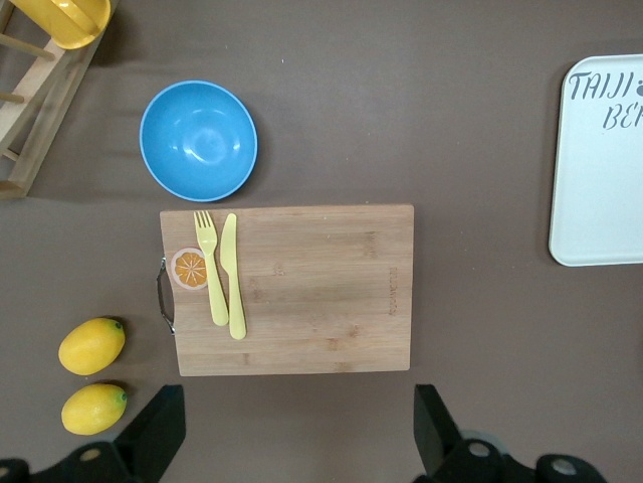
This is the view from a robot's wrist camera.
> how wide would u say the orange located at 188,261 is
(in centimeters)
5
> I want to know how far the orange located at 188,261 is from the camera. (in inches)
20
